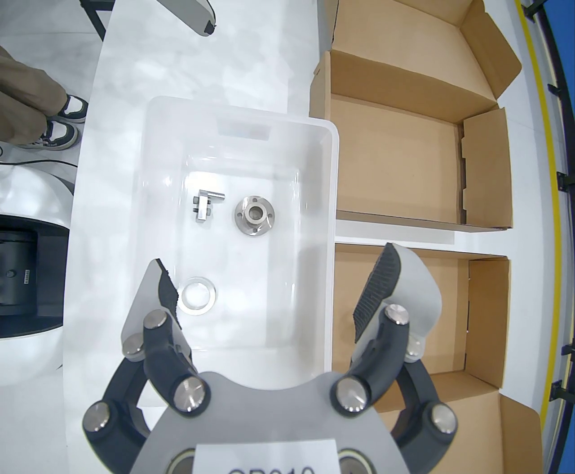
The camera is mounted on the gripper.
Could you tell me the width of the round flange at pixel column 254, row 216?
5.6 cm

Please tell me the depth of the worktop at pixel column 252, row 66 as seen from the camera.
32.2 cm

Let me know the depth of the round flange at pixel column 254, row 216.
30.4 cm

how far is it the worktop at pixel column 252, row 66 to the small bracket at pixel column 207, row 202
22.9 cm

